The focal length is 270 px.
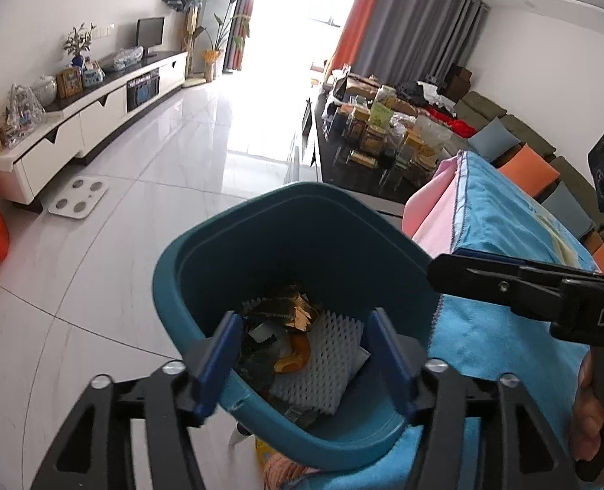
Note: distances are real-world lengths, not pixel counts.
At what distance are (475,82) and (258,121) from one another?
111.43 inches

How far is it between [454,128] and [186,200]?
2294mm

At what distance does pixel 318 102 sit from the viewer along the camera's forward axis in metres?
1.376

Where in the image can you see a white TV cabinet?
[86,121]

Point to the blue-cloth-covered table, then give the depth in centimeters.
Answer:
(498, 234), 18.7 centimeters

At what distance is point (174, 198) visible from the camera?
1.135m

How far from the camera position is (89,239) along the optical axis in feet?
2.761

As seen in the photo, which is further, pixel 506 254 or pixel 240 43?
pixel 240 43

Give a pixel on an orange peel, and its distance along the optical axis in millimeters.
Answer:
(298, 356), 251 millimeters

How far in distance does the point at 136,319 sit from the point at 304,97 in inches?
108.52

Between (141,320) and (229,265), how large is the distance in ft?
2.312

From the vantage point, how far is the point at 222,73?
2760 mm

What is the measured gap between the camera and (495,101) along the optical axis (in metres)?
2.079

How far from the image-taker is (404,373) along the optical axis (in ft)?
0.241

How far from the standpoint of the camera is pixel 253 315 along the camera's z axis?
0.935 ft

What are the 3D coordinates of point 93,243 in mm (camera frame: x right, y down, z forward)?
(-843, -8, 836)

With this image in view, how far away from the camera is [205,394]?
6.8cm

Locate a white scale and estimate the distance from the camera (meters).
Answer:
[79, 197], 0.950 meters

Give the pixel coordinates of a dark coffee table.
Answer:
(358,169)

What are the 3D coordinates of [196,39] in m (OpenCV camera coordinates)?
(-1.158, -2.236, 2.081)

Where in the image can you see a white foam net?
(324, 368)

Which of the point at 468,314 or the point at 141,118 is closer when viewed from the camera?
the point at 468,314

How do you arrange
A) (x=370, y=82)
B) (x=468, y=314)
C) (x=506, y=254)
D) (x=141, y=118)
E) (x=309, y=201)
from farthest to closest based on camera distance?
1. (x=370, y=82)
2. (x=141, y=118)
3. (x=309, y=201)
4. (x=506, y=254)
5. (x=468, y=314)
